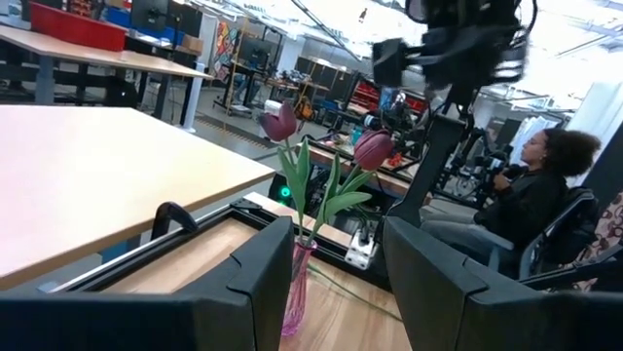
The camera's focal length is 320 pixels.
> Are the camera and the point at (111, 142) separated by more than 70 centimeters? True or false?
True
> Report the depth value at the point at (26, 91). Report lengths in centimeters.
258.3
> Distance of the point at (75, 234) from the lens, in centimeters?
53.3
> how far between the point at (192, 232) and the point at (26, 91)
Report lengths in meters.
3.020
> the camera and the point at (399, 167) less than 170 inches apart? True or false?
True
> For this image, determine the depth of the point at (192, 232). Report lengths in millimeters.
614
